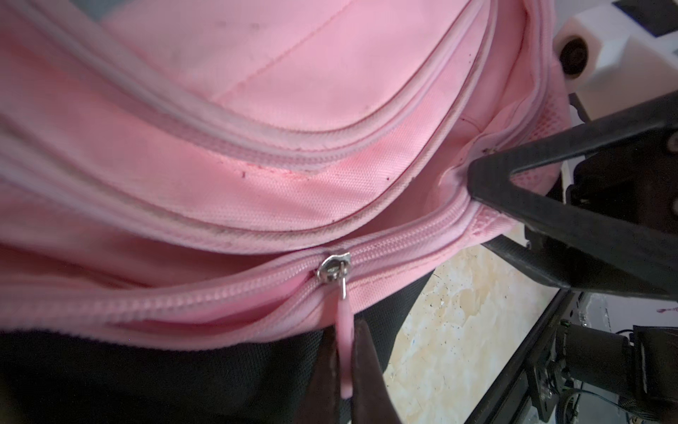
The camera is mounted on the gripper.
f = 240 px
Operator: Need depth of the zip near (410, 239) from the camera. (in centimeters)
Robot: 9.2
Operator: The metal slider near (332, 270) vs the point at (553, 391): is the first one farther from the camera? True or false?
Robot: false
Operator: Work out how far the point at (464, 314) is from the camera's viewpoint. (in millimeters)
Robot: 226
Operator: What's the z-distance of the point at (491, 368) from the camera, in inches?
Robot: 9.5
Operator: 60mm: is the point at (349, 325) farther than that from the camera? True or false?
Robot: true
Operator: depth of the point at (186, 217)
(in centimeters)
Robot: 6.5
